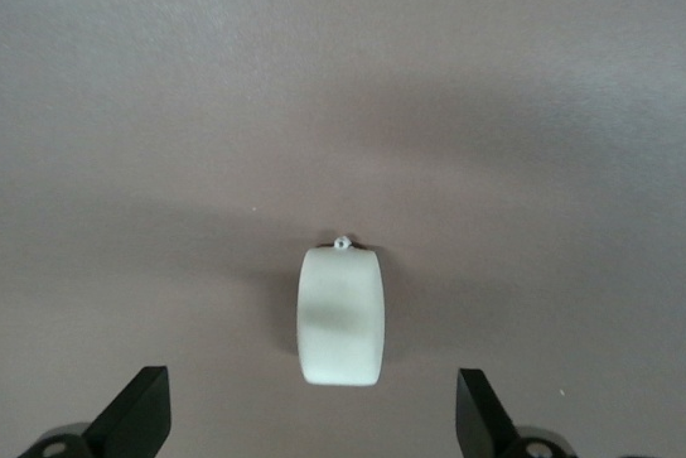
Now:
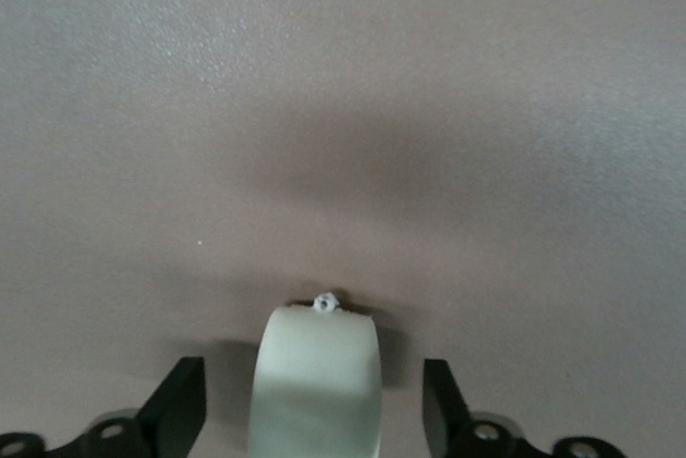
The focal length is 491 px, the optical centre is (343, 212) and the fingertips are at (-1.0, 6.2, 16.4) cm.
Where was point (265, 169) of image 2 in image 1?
[292, 138]
